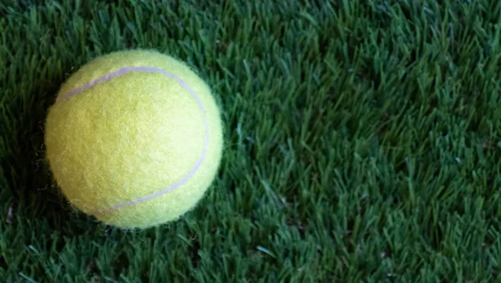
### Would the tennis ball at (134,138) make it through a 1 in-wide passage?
no

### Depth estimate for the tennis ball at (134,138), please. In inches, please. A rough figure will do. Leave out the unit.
13

